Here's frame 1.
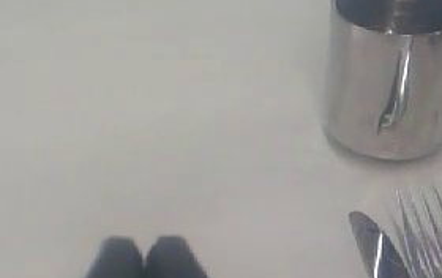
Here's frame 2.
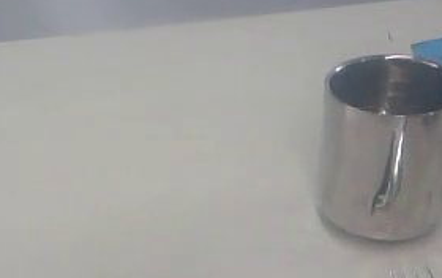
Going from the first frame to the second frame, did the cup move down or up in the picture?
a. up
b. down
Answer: b. down
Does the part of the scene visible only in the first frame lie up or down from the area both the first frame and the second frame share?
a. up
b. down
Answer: b. down
